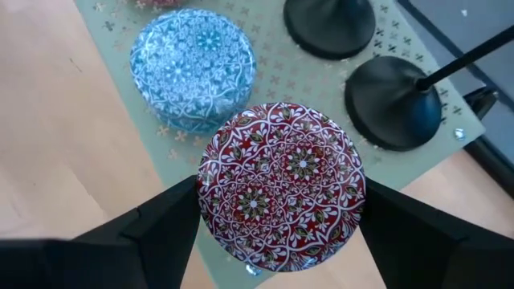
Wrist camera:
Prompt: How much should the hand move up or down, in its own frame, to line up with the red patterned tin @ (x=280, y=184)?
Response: Up: 11 mm.

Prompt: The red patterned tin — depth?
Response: About 90 mm.

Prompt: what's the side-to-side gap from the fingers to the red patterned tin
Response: Left: 2 mm.

